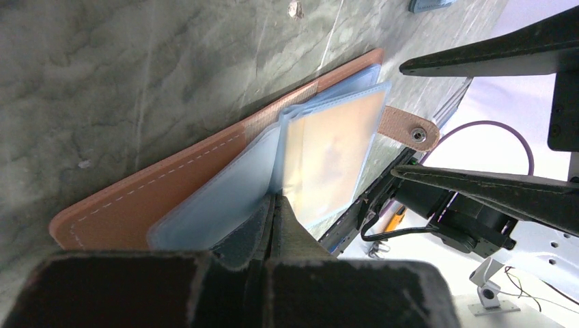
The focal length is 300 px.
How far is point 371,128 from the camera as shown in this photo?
0.160 meters

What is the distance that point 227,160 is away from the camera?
0.105m

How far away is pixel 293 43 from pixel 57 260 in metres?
0.093

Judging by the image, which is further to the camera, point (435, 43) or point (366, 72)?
point (435, 43)

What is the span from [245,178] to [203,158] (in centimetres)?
2.5

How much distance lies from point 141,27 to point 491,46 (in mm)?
123

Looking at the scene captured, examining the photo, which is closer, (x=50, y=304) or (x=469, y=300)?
(x=50, y=304)

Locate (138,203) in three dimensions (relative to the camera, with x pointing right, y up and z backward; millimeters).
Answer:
(-43, -11, -85)

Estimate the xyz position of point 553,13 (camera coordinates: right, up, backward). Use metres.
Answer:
(0.397, 0.228, -0.438)

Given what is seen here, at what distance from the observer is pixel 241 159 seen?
0.110m

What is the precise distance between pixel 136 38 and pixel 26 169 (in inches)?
1.40

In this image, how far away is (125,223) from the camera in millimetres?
84

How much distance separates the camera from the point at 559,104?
0.140 m

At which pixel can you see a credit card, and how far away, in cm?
(331, 154), 14.8 cm

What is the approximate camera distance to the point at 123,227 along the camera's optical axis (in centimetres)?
8.5

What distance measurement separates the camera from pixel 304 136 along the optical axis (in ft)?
0.417

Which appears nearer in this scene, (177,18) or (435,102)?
(177,18)

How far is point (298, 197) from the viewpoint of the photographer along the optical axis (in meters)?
0.150
